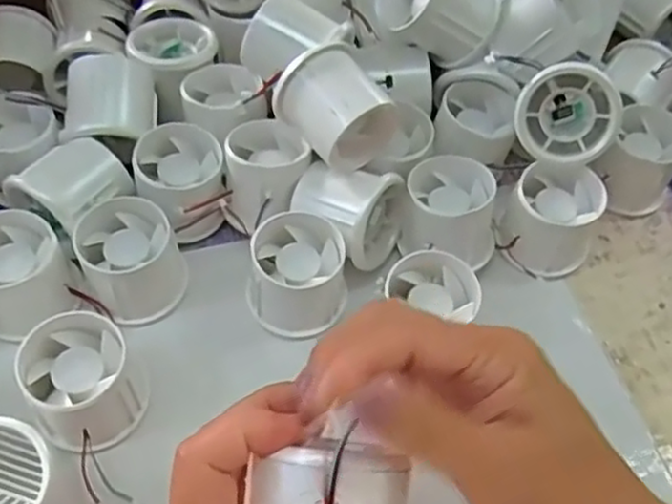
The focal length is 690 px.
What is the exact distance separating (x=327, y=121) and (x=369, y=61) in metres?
0.090

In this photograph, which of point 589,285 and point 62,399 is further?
point 589,285

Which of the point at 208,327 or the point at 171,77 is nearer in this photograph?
the point at 208,327

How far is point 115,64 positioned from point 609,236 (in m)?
0.329

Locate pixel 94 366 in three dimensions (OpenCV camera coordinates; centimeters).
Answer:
(-11.9, 5.6, 34.1)

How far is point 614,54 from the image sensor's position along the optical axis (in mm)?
484

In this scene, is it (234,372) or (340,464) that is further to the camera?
(234,372)

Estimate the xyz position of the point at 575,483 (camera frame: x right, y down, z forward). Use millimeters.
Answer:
(79, 77, 230)

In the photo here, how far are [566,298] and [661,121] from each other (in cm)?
13.8

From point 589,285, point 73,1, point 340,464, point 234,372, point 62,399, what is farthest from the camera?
point 73,1

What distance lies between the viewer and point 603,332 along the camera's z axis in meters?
0.411

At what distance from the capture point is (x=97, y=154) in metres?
0.394

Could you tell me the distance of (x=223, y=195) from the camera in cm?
41.3

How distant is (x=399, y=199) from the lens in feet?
1.349

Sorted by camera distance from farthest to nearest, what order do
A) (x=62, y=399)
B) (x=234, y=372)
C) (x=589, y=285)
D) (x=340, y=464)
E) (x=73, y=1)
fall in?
(x=73, y=1) > (x=589, y=285) > (x=234, y=372) > (x=62, y=399) > (x=340, y=464)

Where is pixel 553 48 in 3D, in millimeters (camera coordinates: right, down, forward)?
(130, -122, 414)

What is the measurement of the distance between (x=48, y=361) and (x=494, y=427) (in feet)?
0.747

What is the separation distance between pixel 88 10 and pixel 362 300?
0.271m

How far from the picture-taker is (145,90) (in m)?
0.436

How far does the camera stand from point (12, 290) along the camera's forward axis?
0.367 meters

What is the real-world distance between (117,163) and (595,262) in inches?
11.70

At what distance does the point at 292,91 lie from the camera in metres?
0.382

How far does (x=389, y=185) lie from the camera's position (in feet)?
1.308
